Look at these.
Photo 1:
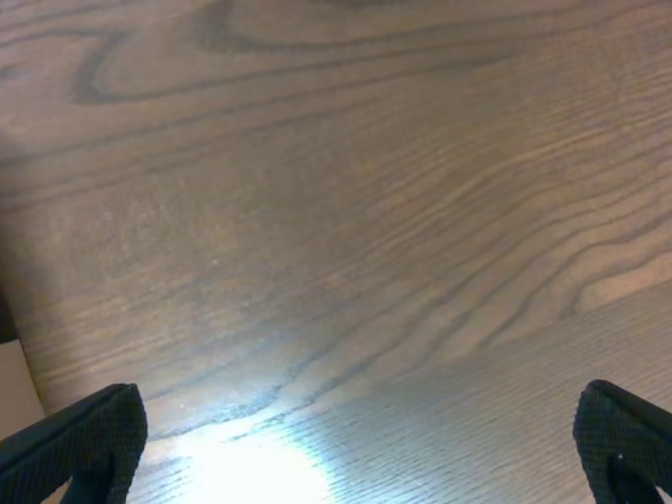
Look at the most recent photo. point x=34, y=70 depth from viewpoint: 12.1 inches
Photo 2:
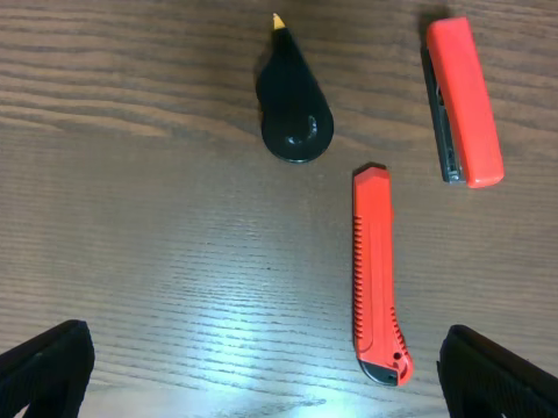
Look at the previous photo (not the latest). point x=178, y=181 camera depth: 12.2 inches
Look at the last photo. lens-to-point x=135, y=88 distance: 10.1 inches
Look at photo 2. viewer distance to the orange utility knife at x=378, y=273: 10.1 inches
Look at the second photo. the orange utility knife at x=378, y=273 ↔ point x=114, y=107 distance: 8.4 inches
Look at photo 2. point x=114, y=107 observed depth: 10.1 inches
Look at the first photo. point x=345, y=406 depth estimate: 12.5 inches
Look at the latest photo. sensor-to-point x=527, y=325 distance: 10.7 inches
